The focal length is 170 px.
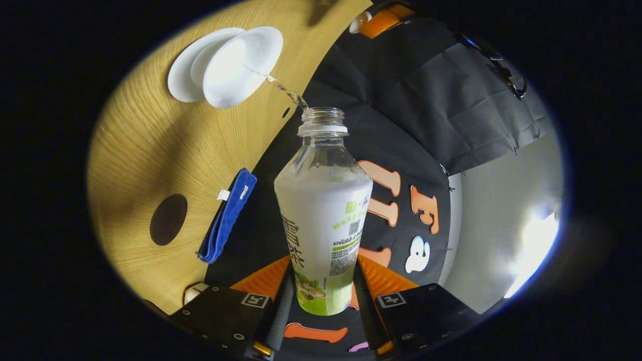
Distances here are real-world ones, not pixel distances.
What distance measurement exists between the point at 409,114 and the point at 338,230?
908 mm

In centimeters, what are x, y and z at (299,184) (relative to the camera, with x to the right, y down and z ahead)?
(-1.0, 0.0, 7.4)

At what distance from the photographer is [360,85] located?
65.2 centimetres

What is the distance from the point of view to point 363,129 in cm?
66.7

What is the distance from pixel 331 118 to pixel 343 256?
92mm

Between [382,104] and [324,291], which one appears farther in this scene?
[382,104]

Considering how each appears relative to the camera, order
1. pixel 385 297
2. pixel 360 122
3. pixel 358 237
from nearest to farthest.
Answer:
pixel 385 297, pixel 358 237, pixel 360 122

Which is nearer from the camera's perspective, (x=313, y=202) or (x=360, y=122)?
(x=313, y=202)

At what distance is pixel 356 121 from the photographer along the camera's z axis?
66.3cm

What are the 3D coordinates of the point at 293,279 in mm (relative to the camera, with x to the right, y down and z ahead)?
(-23, 87, 107)

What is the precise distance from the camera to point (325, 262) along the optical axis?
8.7 centimetres

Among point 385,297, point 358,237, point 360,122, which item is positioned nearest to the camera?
point 385,297

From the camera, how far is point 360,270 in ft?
0.336

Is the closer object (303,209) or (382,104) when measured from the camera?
(303,209)

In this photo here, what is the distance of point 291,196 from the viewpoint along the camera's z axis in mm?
76

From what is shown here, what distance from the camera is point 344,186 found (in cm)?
7.3

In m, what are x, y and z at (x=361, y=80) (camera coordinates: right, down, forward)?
(0.200, -0.597, 0.638)

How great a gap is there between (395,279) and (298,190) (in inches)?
3.64

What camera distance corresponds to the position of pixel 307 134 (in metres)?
0.085

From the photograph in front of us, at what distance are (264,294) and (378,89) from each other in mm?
915

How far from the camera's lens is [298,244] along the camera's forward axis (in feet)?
0.287
